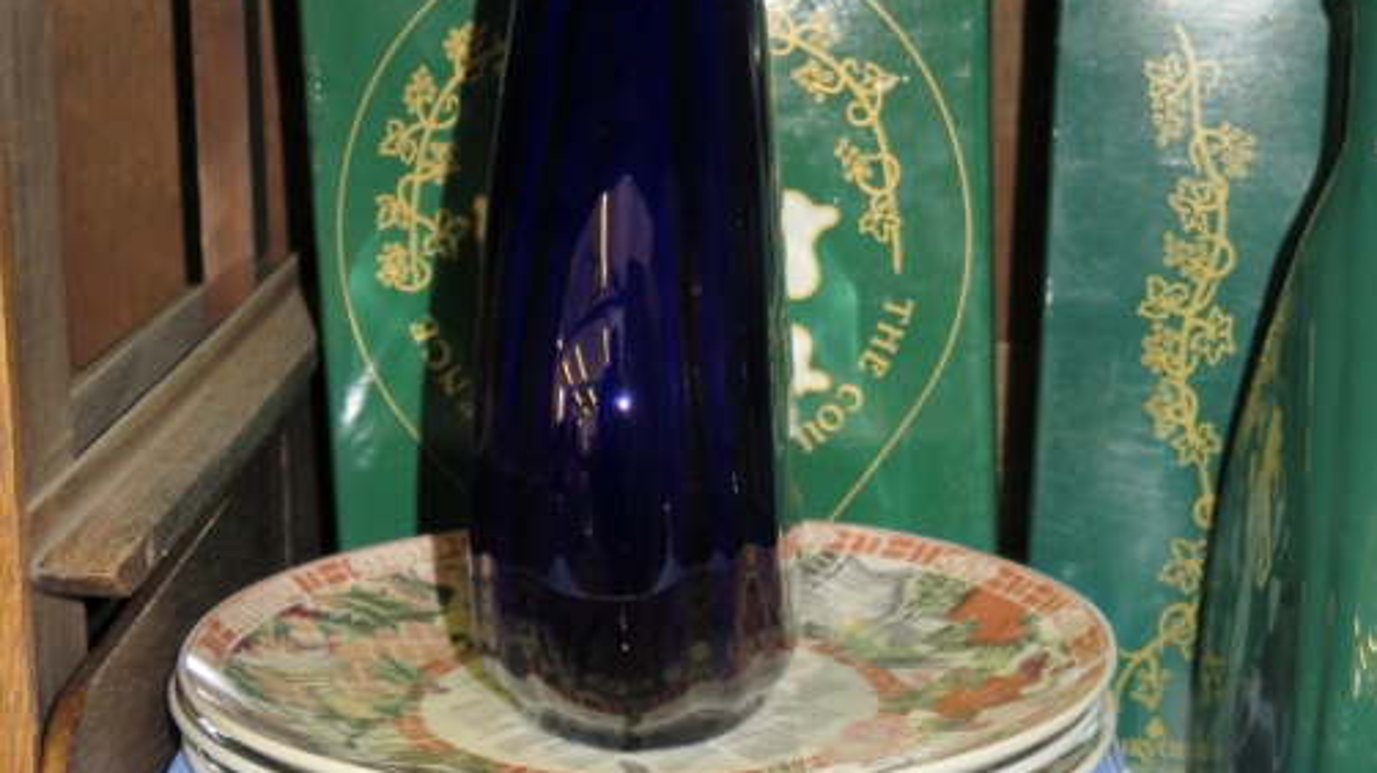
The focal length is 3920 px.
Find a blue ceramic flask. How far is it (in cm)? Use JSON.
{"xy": [629, 217], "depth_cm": 91.3}
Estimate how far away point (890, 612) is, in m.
1.044
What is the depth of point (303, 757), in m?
0.927
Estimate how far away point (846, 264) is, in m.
1.091
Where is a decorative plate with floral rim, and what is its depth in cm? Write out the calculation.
Pixel: (818, 727)
Opposite edges: (187, 692), (1106, 675)
Apparent span = sqrt((1106 - 187)^2 + (692 - 675)^2) = 919 px
Real span ≈ 23.1 cm
Depth = focal length * real span / apparent span = 3920 * 23.1 / 919 = 98.5 cm
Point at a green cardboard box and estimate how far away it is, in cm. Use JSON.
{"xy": [1175, 152], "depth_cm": 105.0}
